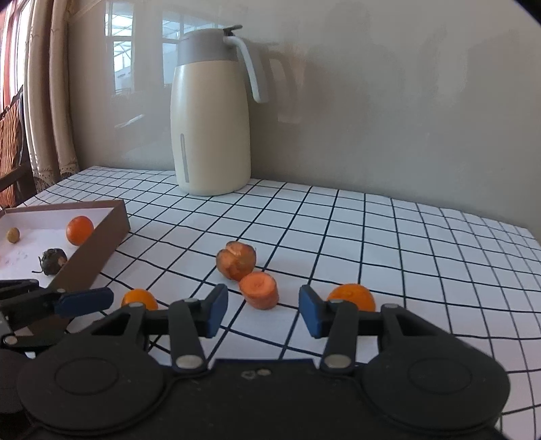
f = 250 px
Question: what's the real distance the point at 393,312 to the point at 409,148
I need it in inches. Round it. Digits only.
Answer: 15

Question: By what amount is the point at 242,194 deeper than the point at 393,312? I need it in inches. Round it. Digits only.
Answer: 13

Question: Which of the point at 159,280 and the point at 212,49 is at the greater distance from the camera?
Answer: point at 212,49

